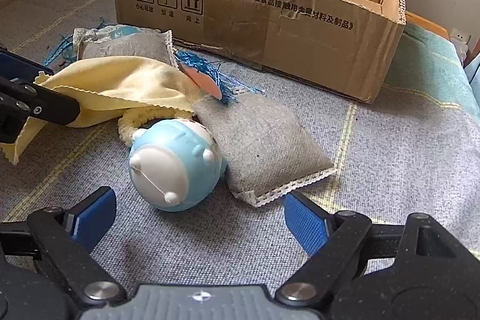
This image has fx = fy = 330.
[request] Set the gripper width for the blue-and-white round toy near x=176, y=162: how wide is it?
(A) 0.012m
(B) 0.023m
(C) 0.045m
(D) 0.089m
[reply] C
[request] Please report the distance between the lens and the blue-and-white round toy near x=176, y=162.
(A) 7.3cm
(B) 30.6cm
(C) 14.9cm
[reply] C
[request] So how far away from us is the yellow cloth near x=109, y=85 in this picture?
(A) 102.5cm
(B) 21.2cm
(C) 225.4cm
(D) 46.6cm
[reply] B
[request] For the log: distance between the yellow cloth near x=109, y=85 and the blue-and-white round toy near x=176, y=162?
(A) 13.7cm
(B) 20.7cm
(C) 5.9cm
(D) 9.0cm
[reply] D
